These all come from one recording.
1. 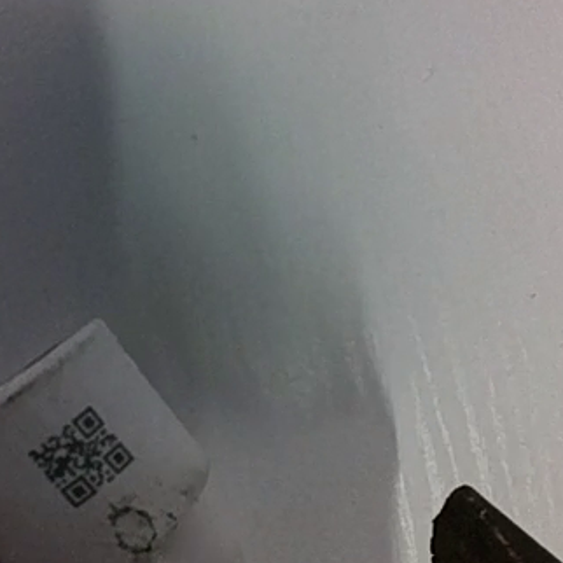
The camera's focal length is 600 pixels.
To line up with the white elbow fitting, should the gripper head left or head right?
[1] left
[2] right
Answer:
[1] left
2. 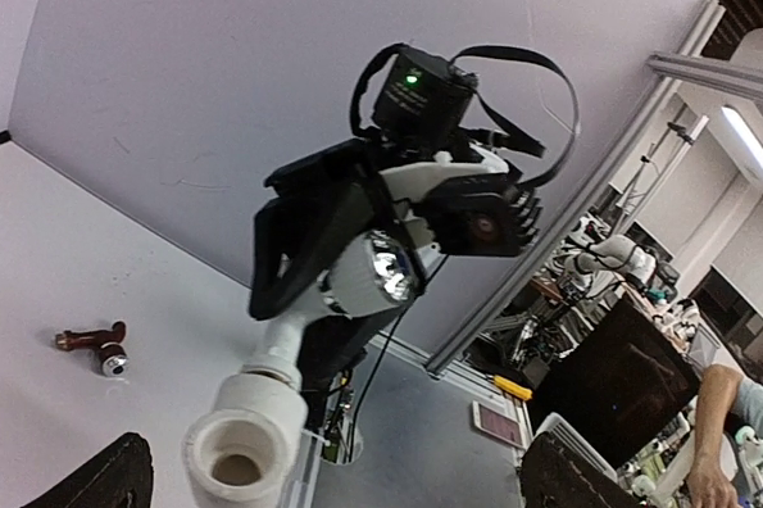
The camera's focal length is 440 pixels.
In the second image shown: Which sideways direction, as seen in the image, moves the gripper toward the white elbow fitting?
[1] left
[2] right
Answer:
[1] left
